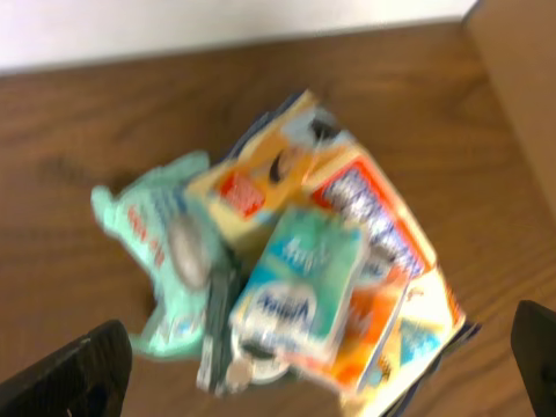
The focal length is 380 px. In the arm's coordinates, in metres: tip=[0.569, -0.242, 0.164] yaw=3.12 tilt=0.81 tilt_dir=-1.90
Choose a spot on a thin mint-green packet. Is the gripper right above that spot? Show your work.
Thin mint-green packet: pixel (136, 214)
Spot straight below the gripper: (245, 339)
Offset right in the picture ~ -0.065 m
Offset up in the picture ~ 0.067 m
Picture right, in the arm's axes = (cos(yaw), sin(yaw)) = (cos(3.12), sin(3.12)) = (-1.000, 0.022)
Picture up, in the arm's axes = (-sin(yaw), cos(yaw)) = (-0.022, -1.000)
Move = offset right * picture right + offset up * picture up = -0.065 * (-1.000, 0.022) + 0.067 * (-0.022, -1.000) = (0.064, -0.068) m
New position = tip + move = (0.569, -0.242) + (0.064, -0.068) = (0.633, -0.310) m
Distance to move = sqrt(0.064**2 + (-0.068)**2) = 0.093 m
Lined up (within 0.02 m)? 0.093 >= 0.02, so no
